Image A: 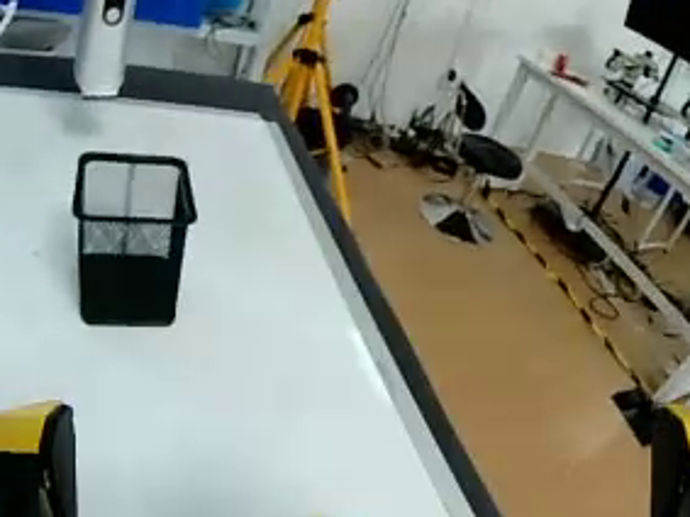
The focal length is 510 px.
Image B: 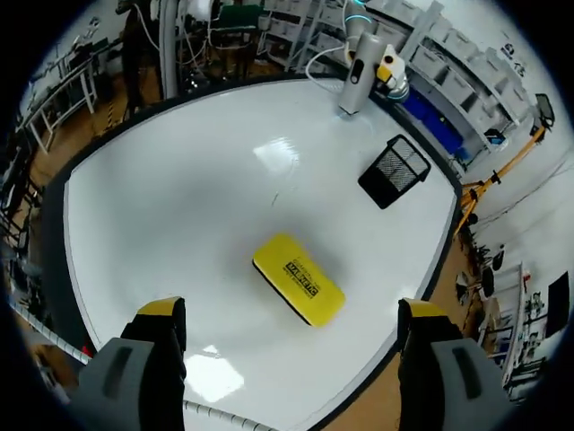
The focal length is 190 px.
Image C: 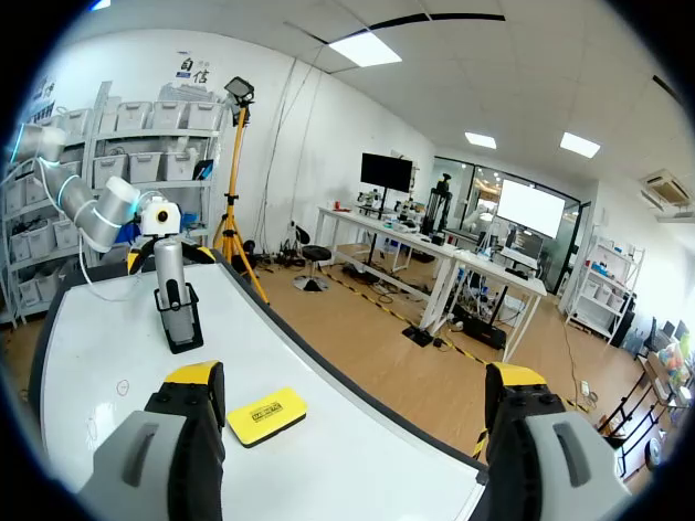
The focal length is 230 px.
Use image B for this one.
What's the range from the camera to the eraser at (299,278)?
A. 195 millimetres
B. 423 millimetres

A.

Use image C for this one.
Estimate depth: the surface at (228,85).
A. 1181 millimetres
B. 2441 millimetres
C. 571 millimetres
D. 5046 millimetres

A.

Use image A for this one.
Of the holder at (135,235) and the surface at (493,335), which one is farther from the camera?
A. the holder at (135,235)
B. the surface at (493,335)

B.

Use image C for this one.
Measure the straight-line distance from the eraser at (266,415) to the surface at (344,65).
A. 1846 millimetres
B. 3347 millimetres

B.

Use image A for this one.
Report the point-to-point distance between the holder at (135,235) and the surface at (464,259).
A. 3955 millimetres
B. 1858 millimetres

B.

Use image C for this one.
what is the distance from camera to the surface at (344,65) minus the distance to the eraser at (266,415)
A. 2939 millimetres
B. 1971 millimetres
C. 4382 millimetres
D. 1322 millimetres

B.

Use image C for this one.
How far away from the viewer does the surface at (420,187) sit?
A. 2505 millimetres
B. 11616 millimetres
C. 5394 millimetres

C.

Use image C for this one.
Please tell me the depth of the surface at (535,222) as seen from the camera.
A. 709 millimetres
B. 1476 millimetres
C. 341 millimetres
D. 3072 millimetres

B.

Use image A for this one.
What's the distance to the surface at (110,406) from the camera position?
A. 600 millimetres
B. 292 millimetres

B.

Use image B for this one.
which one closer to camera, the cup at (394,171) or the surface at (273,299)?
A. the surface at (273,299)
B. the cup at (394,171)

A.

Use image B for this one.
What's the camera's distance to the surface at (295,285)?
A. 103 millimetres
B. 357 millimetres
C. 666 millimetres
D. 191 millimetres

D.

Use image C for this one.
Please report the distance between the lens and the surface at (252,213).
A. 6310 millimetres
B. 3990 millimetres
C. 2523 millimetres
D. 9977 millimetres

C.

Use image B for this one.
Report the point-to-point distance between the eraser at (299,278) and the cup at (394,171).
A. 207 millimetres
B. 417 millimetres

A.

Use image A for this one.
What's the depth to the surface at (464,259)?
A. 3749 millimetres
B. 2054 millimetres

B.

